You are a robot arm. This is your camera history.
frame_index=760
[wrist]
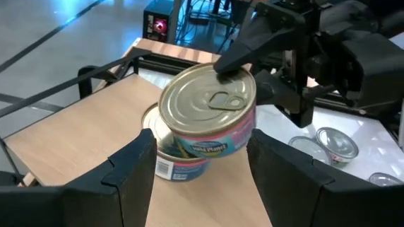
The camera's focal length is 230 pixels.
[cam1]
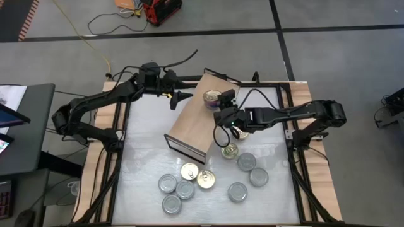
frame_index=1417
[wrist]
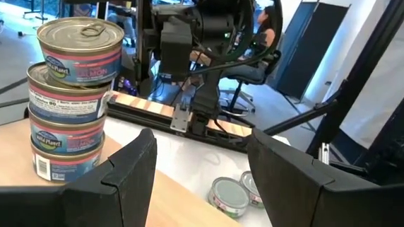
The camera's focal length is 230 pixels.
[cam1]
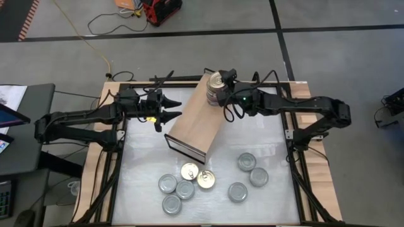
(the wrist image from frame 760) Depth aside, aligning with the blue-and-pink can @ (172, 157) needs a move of 1.8 cm left and 6.4 cm down.
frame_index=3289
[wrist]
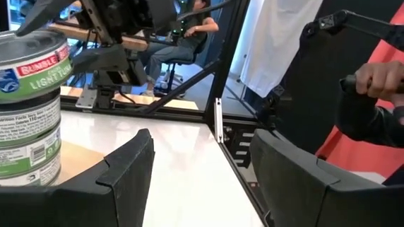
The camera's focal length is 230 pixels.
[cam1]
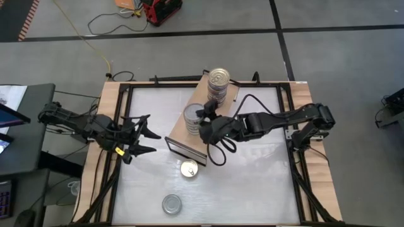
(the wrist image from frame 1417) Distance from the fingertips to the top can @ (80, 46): 16.1 cm.
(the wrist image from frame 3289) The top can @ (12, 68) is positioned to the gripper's left.
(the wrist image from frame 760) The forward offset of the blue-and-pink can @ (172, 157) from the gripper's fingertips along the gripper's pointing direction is 8.3 cm.
